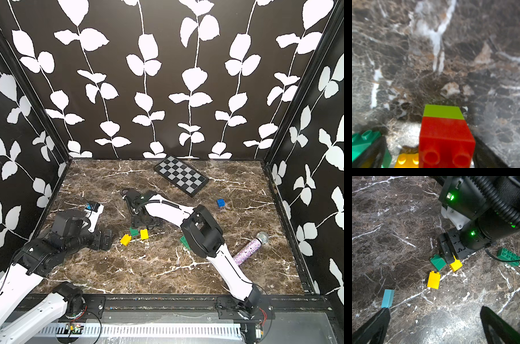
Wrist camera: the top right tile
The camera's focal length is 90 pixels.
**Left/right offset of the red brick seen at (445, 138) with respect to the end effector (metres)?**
0.010 to the right

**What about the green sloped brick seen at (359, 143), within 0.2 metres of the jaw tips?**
yes

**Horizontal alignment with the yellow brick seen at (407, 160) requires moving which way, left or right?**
left

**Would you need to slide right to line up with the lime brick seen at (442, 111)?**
yes

